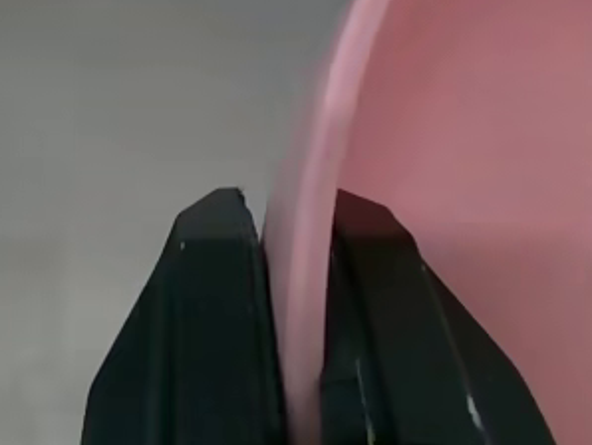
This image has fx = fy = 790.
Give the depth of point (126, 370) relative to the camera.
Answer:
The distance from the camera to point (126, 370) is 6.2 centimetres.
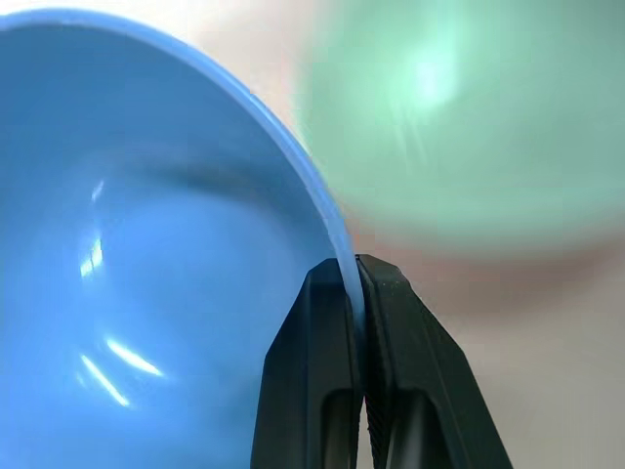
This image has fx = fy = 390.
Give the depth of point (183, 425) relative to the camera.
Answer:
The distance from the camera to point (183, 425) is 13.4 centimetres.
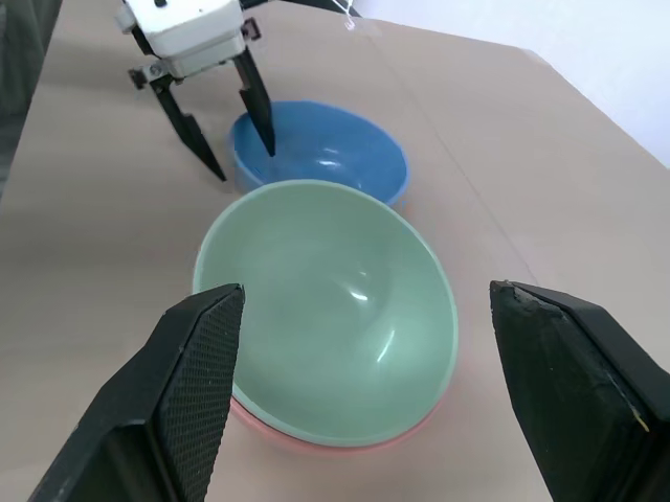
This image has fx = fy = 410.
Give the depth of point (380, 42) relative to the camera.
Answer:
The distance from the camera to point (380, 42) is 61.6 centimetres.
